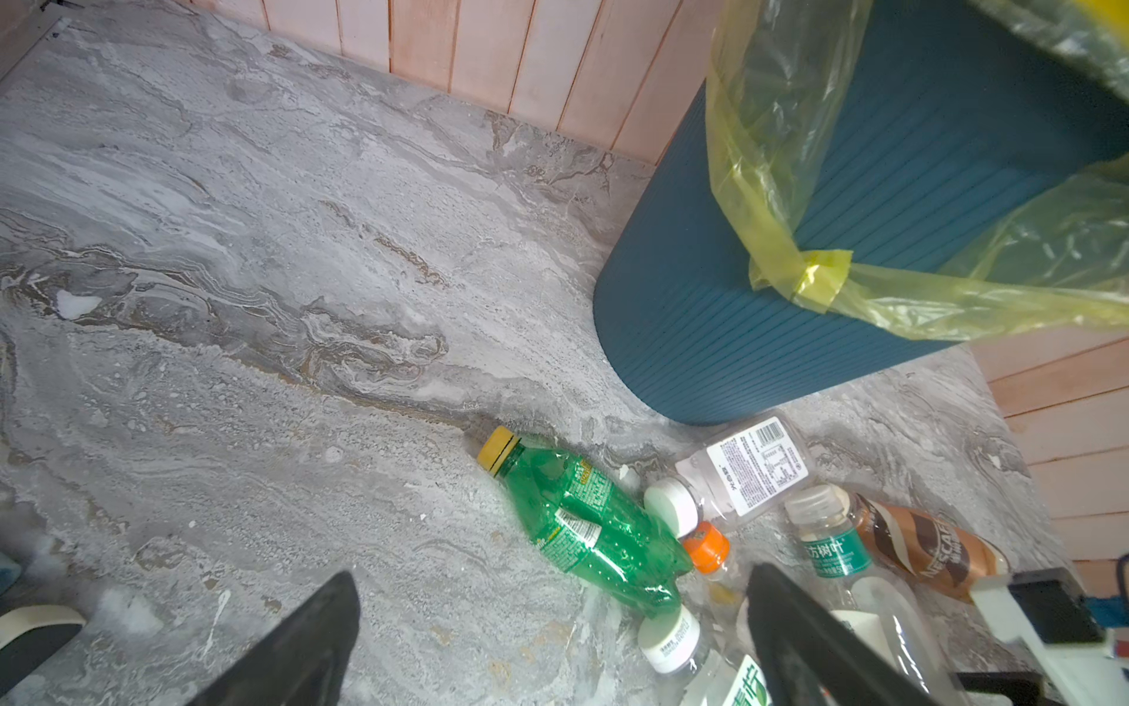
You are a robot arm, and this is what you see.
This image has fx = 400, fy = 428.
At what distance from the camera does the green bottle appear (centimeters)?
Answer: 25.3 cm
How wide is the green bottle from the gripper's point of view (centimeters)?
Answer: 6.4 cm
What size is the green bottle along its longest edge (centimeters)?
Answer: 15.7 cm
